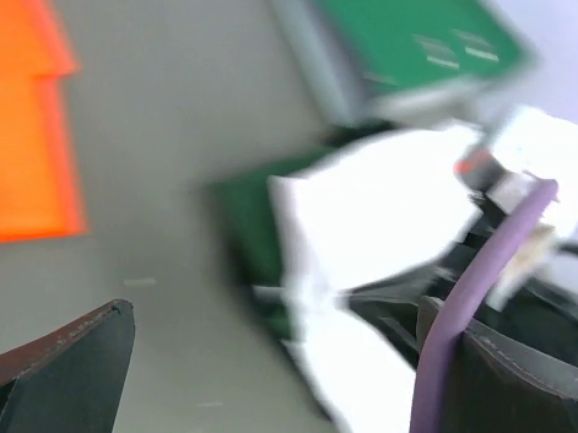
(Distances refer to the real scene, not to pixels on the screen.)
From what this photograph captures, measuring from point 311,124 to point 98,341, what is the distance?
0.402m

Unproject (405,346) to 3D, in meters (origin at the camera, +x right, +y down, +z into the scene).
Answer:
(0.070, 0.079, 0.289)

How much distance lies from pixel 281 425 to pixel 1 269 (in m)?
0.243

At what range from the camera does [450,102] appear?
627 millimetres

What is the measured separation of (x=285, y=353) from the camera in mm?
404

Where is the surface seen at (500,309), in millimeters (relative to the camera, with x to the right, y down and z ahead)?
(96, 43, 219)

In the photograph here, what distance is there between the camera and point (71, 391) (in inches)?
3.97

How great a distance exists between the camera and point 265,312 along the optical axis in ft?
1.225

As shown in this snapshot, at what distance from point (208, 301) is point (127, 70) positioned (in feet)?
0.654

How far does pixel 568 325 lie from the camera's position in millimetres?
215

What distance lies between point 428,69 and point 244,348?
338 millimetres

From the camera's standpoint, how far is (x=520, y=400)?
0.083 metres

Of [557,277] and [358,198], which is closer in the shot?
[358,198]

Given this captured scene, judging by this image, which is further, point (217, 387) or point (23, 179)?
point (217, 387)

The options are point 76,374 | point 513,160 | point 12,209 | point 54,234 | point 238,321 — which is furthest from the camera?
point 238,321

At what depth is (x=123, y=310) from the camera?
0.137 meters

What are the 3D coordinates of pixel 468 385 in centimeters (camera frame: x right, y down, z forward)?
(4.0, 3.8, 10.5)

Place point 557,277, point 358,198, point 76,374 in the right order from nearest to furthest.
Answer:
point 76,374 → point 358,198 → point 557,277

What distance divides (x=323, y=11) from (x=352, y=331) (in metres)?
0.298

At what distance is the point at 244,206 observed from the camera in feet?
1.222

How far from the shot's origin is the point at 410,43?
0.511 meters

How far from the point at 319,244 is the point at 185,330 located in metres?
0.124
